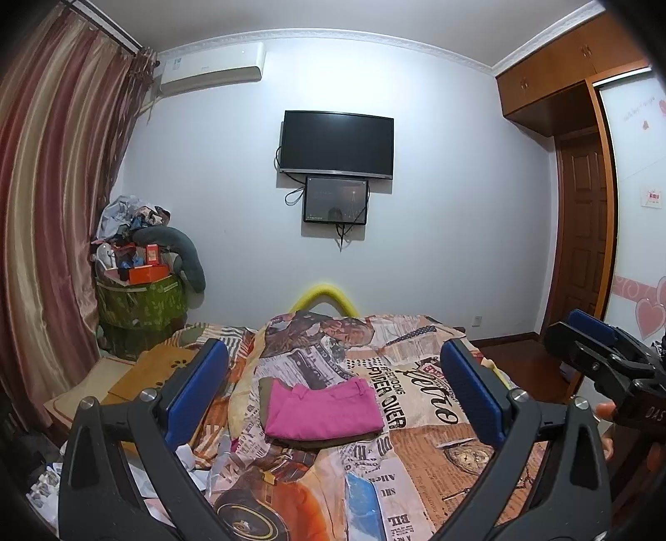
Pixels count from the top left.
> Is there a TV in view? (yes/no)
Yes
